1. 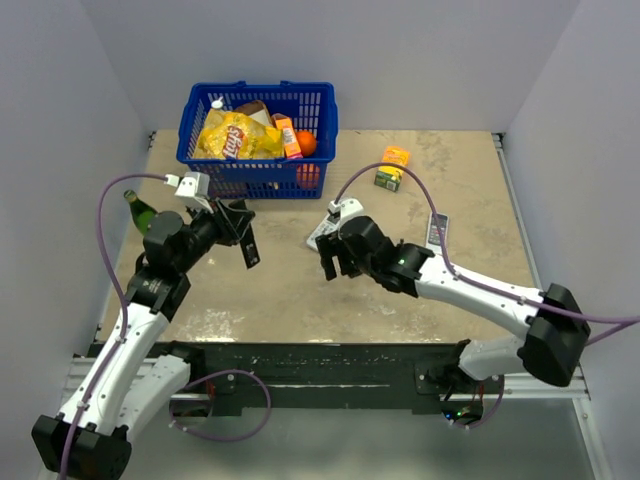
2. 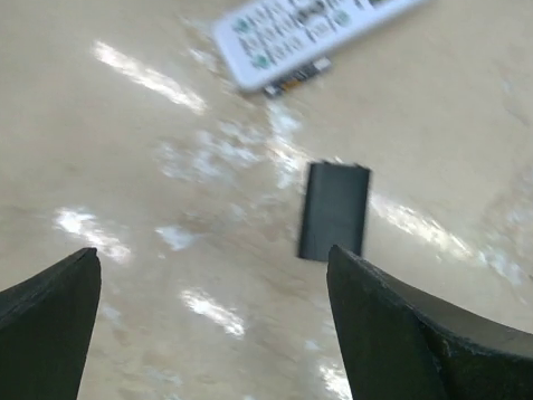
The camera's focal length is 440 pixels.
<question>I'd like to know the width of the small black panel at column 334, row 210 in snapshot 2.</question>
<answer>1.5 in</answer>
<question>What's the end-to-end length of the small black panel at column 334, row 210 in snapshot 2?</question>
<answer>2.2 in</answer>
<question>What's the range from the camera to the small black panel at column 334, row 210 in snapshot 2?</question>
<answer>10.8 in</answer>
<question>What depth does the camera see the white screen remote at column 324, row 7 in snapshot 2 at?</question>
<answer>10.2 in</answer>
